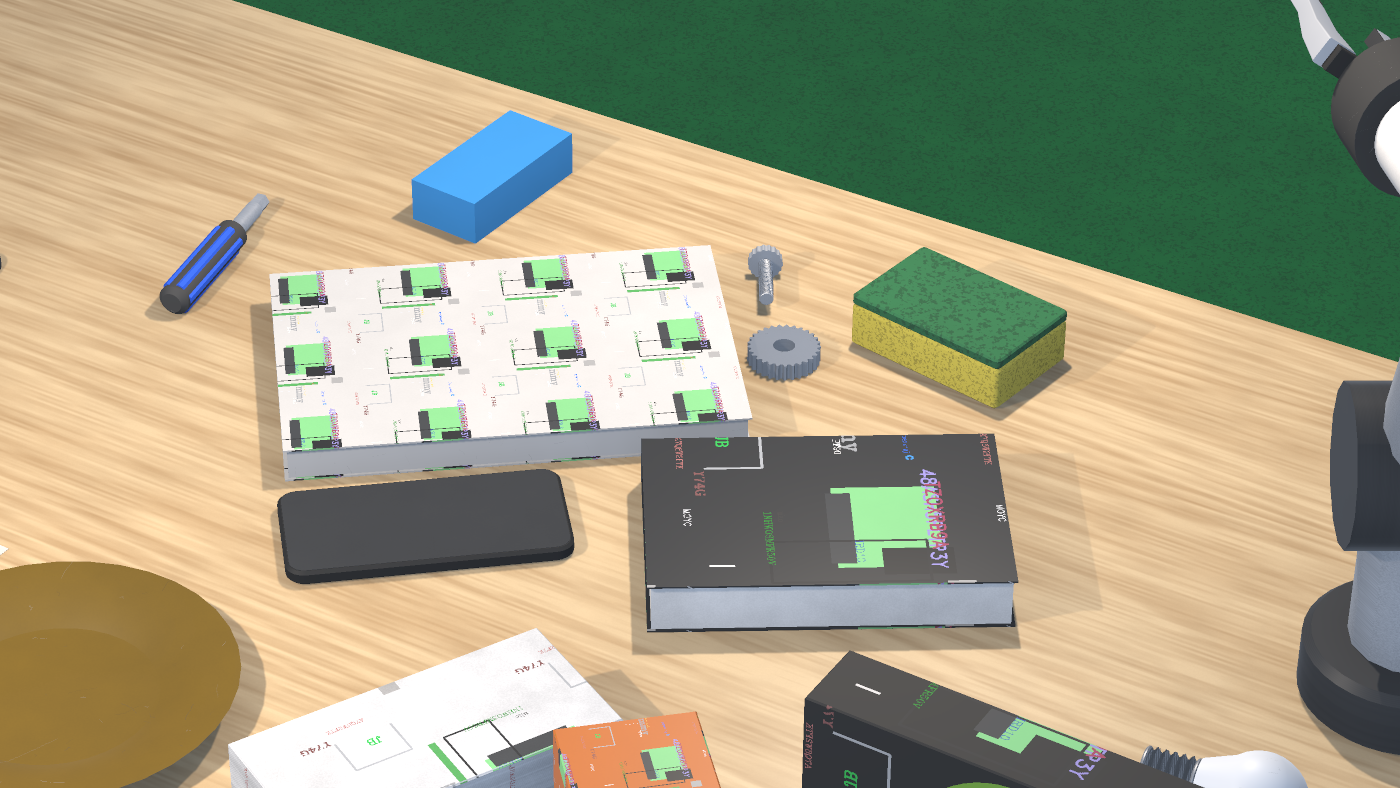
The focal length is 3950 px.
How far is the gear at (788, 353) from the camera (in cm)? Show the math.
Actual size ≈ 3.9 cm
Edges: (747, 353), (820, 353)
Apparent size = 820 - 747 = 73 px
Depth = focal length * actual size / apparent size = 3950 * 3.9 / 73 = 211.0 cm
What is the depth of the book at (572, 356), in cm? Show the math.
Actual size ≈ 24.1 cm
Edges: (277, 377), (734, 345)
Apparent size = sqrt((734 - 277)^2 + (377 - 345)^2) = 458 px
Depth = focal length * actual size / apparent size = 3950 * 24.1 / 458 = 207.8 cm
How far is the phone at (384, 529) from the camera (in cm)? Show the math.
Actual size ≈ 14.5 cm
Edges: (281, 539), (568, 513)
Apparent size = sqrt((568 - 281)^2 + (539 - 513)^2) = 288 px
Depth = focal length * actual size / apparent size = 3950 * 14.5 / 288 = 198.9 cm
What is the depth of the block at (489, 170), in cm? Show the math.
Actual size ≈ 5.2 cm
Edges: (467, 140), (518, 211)
Apparent size = sqrt((518 - 467)^2 + (211 - 140)^2) = 87 px
Depth = focal length * actual size / apparent size = 3950 * 5.2 / 87 = 236.1 cm
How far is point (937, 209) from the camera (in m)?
3.832
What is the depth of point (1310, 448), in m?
2.053
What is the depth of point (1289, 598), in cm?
195.0
